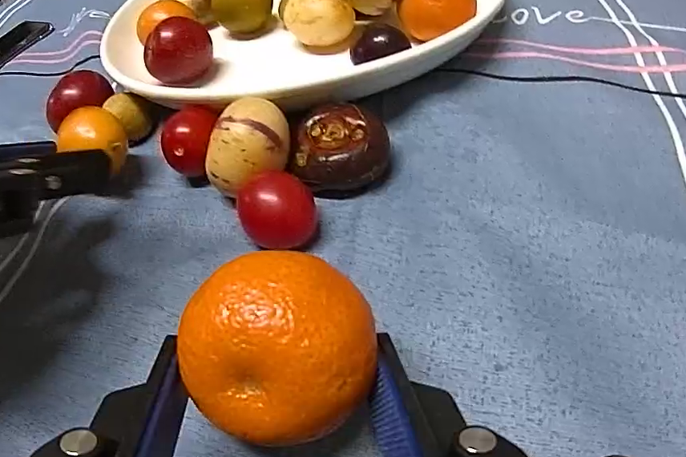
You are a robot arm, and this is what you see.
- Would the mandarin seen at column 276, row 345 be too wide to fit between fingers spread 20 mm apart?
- Yes
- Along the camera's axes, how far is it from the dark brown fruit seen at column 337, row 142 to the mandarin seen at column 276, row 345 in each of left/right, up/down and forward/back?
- 23 mm left, 55 mm down and 94 mm back
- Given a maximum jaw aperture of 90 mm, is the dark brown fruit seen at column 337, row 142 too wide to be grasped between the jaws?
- No
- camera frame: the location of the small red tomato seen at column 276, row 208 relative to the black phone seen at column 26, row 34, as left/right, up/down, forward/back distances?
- 255 mm right, 186 mm down and 256 mm back
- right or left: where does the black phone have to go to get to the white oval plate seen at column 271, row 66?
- Right
